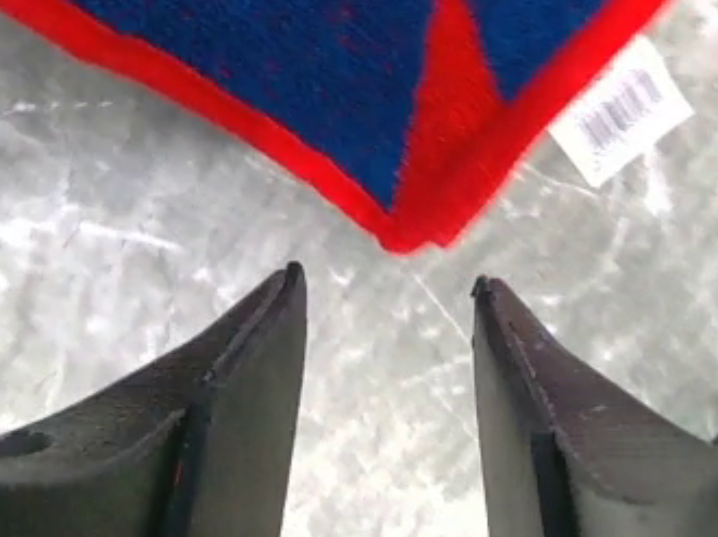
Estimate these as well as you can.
1. How far does the camera sit from the white label at 619,111? Measure in cm.
approx. 19.7 centimeters
2. How far does the camera sit from pixel 135,196? Measure in cm.
approx. 17.0 centimeters
3. How far does the camera sit from pixel 199,361? Measure in cm.
approx. 10.4 centimeters
4. How far does the camera sit from pixel 194,318? Measure in cm.
approx. 19.4 centimeters
5. How far does the camera sit from pixel 268,288? Measure in cm.
approx. 13.8 centimeters
